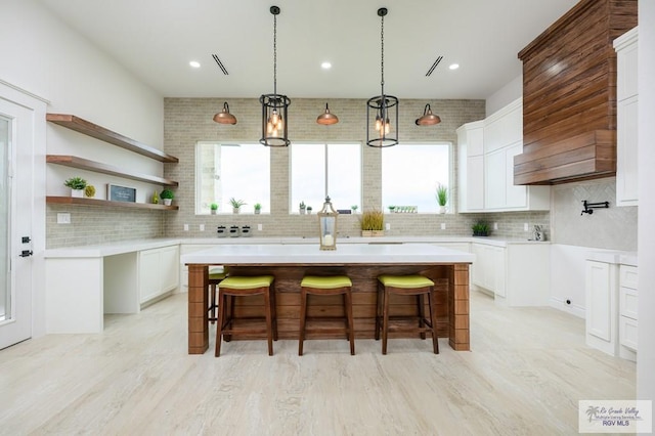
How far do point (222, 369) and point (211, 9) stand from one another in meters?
3.56

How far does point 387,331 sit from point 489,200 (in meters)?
3.31

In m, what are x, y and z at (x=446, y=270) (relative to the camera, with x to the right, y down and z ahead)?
(1.19, 0.53, 2.95)

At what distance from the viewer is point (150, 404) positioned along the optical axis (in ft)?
6.34

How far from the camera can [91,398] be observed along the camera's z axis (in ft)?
6.55

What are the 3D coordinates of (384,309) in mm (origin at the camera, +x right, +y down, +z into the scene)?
(498, 803, 2588)

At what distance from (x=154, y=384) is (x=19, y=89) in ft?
9.99

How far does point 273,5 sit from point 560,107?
328 centimetres

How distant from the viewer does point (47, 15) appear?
3.15m

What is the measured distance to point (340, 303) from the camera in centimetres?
293

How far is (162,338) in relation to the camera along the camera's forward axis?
304 cm

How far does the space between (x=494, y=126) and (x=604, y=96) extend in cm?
197

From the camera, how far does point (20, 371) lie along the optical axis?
2.34 meters

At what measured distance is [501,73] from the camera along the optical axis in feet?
15.0

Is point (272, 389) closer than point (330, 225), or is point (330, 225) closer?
point (272, 389)

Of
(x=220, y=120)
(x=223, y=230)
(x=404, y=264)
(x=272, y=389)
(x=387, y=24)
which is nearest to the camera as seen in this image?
(x=272, y=389)

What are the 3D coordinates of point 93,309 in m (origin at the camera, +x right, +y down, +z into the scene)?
(-2.49, 0.97, 3.14)

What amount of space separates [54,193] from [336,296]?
3.26 metres

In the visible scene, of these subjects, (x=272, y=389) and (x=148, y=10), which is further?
(x=148, y=10)

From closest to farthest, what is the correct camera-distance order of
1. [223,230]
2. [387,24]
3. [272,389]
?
1. [272,389]
2. [387,24]
3. [223,230]

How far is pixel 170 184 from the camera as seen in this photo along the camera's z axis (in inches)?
206

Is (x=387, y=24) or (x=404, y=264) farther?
(x=387, y=24)

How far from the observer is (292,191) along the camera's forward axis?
5680mm
